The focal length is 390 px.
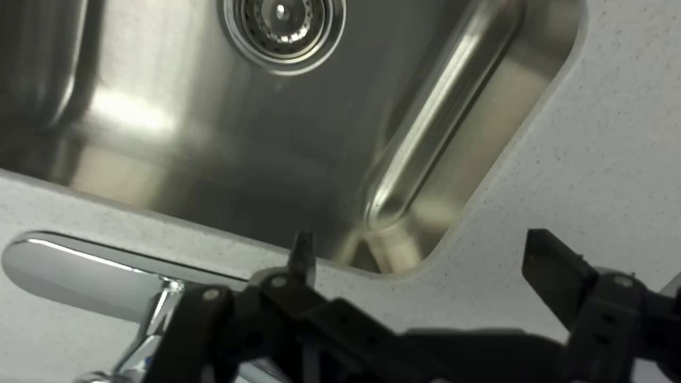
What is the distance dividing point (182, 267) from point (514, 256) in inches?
11.33

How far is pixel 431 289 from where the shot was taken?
363 millimetres

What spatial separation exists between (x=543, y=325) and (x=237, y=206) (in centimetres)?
34.2

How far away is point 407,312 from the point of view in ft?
1.23

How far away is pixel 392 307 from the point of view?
368mm

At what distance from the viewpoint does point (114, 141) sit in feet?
1.31

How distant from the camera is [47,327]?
329mm

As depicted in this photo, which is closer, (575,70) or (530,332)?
(575,70)

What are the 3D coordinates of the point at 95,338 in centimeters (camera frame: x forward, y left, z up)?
(34.1, 21.5, -12.8)

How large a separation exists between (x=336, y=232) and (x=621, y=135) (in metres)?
0.29

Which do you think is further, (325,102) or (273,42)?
(325,102)

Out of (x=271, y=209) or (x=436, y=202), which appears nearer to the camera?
(x=436, y=202)

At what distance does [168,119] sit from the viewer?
415 millimetres

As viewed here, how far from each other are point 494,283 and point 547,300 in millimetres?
243

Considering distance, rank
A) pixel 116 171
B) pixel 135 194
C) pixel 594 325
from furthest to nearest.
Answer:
pixel 116 171
pixel 135 194
pixel 594 325

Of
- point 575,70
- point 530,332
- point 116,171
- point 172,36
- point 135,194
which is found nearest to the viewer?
point 575,70

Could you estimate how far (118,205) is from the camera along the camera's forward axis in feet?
0.95

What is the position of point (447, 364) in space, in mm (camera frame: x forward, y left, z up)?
(85, -23, -38)

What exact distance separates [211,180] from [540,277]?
36.2cm

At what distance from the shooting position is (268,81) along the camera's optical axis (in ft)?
1.36

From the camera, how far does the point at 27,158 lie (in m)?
0.31

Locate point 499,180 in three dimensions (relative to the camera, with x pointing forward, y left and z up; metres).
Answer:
(0.313, -0.126, 0.010)

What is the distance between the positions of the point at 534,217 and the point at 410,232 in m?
0.13
